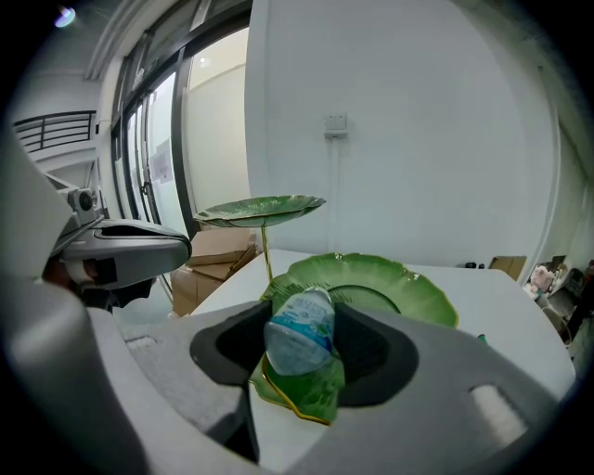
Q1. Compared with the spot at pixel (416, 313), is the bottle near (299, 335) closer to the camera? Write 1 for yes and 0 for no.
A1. 1

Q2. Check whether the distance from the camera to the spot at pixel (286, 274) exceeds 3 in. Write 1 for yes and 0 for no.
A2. 1

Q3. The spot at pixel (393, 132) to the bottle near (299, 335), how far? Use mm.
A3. 636 mm

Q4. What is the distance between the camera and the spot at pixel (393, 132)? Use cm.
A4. 38.9 cm

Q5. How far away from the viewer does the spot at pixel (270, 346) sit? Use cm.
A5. 8.5 cm

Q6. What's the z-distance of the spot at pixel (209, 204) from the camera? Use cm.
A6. 107.5 cm

